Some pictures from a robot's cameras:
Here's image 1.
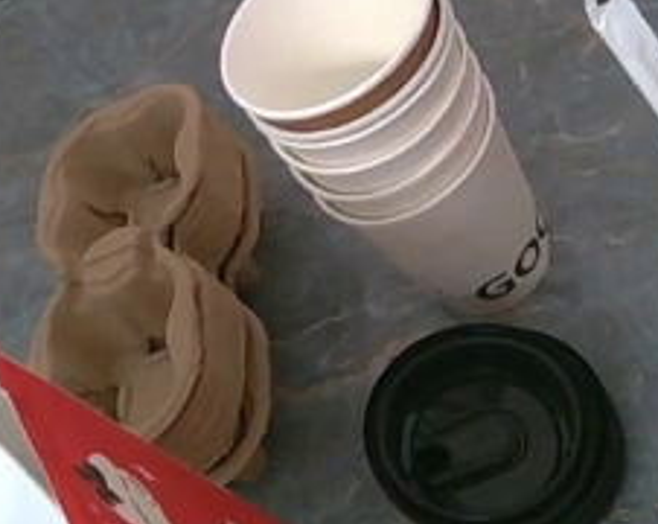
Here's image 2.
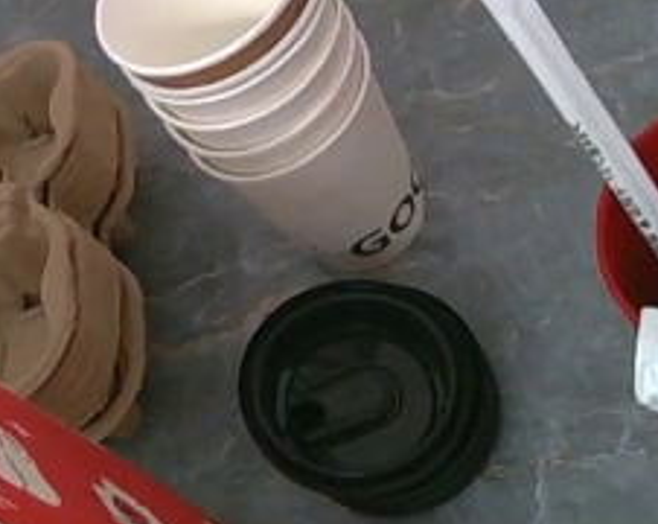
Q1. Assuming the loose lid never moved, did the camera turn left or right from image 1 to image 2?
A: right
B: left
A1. A

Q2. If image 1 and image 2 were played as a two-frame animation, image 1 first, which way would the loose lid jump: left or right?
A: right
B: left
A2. B

